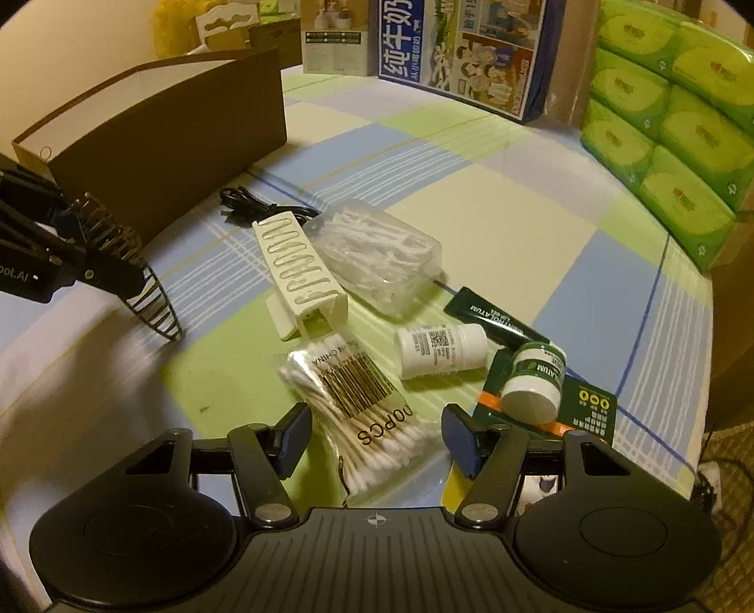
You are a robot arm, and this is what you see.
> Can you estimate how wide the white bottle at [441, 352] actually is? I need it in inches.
1
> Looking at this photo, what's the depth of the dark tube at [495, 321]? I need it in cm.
21
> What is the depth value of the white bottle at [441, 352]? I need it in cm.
18
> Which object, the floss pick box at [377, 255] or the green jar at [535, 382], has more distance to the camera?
floss pick box
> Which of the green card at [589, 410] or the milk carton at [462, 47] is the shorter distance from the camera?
green card
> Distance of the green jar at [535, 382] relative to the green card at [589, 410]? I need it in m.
0.06
